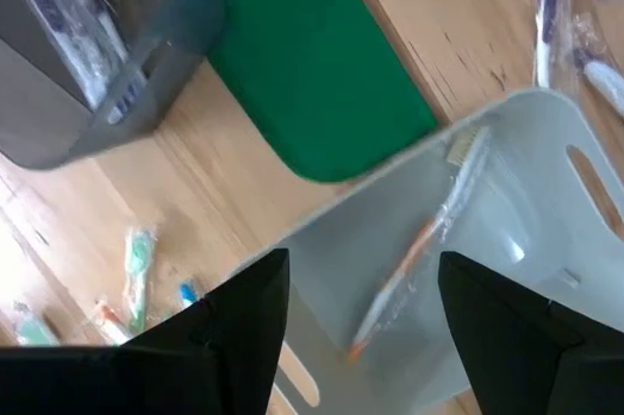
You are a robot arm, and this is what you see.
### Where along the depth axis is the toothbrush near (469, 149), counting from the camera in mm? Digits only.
242

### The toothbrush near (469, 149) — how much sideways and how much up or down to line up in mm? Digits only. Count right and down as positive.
[71, -6]

